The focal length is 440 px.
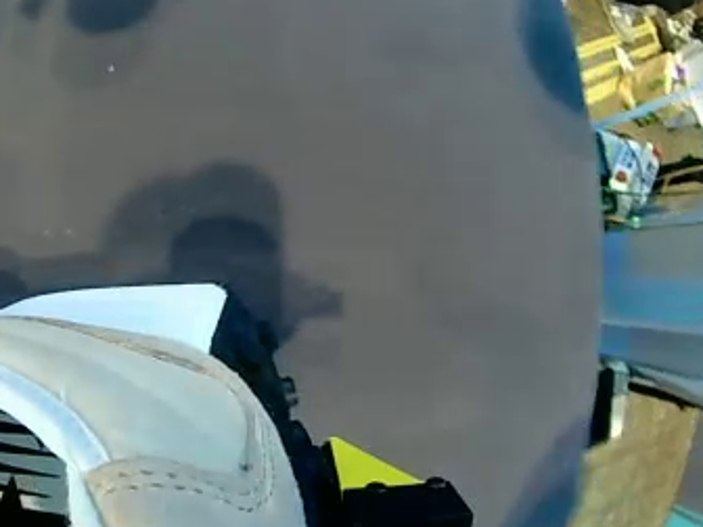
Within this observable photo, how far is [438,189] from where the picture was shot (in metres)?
0.310

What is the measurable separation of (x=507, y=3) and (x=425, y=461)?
0.394m

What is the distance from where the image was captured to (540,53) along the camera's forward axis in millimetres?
345

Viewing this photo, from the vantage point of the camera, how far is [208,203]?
264 millimetres

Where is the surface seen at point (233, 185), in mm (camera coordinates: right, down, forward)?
(-74, -50, 269)

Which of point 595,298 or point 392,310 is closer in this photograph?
point 392,310

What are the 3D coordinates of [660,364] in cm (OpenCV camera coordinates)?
(50.6, 15.6, 57.5)

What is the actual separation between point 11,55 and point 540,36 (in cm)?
44.0

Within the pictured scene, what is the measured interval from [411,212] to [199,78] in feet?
0.556

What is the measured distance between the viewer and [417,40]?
1.012 feet

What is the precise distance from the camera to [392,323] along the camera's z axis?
0.299 m

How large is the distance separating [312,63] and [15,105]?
0.694 feet

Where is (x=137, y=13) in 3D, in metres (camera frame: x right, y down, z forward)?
(-0.144, -0.179, 0.249)

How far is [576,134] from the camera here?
1.158 feet

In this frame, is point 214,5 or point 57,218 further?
point 214,5

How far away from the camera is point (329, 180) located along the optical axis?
28.7 centimetres

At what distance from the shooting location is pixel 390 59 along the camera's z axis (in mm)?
301

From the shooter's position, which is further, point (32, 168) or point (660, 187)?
point (660, 187)

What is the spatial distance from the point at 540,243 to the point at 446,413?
0.501 feet

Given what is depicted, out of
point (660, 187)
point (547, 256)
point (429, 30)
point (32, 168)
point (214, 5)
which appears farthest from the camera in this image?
point (660, 187)

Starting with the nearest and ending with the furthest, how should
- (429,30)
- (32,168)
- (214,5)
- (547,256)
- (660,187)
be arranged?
(32,168)
(214,5)
(429,30)
(547,256)
(660,187)

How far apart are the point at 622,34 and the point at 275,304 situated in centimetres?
197.4

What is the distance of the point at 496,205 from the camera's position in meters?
0.325
